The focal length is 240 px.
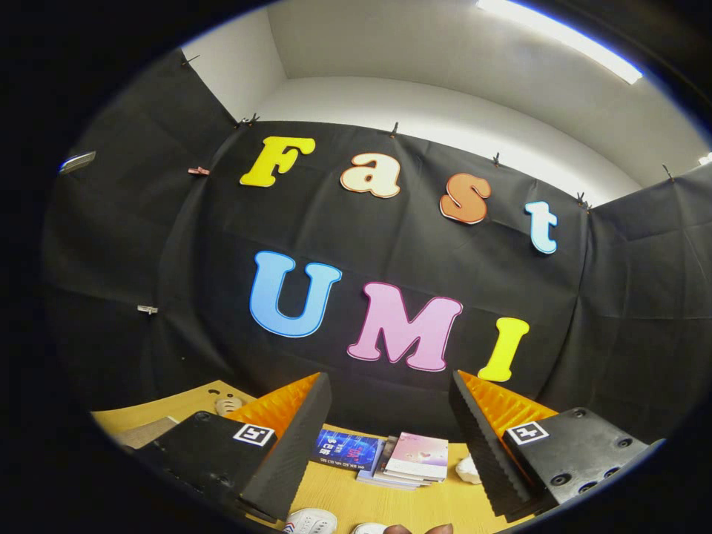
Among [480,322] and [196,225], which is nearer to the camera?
[480,322]

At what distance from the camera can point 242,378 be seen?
850 millimetres

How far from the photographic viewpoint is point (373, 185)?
3.032ft

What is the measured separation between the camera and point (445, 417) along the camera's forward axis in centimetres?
69.7

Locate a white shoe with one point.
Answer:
(311, 521)

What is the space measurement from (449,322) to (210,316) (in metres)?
0.97

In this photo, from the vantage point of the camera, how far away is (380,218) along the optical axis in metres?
0.88

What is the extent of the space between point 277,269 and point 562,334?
3.973ft

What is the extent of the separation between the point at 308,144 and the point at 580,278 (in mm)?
1470

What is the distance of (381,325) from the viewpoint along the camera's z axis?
0.79 m

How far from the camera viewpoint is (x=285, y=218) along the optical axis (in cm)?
93.7

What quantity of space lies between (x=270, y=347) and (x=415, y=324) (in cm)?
55.0

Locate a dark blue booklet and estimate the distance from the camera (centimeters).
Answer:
(346, 449), 48.4 centimeters

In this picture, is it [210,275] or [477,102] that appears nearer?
[210,275]

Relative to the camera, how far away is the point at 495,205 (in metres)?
0.86

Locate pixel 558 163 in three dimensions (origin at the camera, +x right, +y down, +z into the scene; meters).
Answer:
(1.198, -0.774, 0.979)

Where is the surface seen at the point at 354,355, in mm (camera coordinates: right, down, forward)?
(-15, 347, 787)

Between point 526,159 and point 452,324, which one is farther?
point 526,159

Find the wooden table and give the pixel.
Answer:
(389,498)

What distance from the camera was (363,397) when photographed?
75.2 cm
